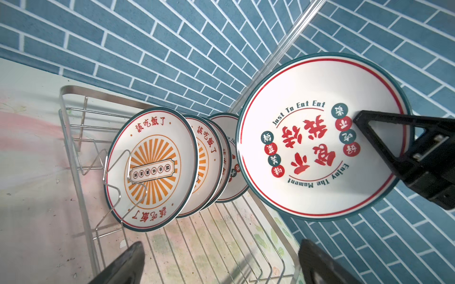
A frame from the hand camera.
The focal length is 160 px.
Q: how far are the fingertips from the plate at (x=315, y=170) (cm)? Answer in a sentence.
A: Measured from the fingertips, the plate at (x=315, y=170) is 19.0 centimetres away.
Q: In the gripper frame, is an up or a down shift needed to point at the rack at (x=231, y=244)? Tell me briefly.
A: You'd move down.
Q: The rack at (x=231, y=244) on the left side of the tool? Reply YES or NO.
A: NO
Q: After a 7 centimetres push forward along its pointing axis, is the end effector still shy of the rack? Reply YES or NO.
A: YES
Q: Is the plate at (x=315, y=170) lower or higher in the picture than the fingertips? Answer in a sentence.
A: In the picture, the plate at (x=315, y=170) appears higher than the fingertips.
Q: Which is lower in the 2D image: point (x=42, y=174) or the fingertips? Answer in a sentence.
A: The fingertips are lower in the 2D image.
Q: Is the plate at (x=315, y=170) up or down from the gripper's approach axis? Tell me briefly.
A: You'd move down.
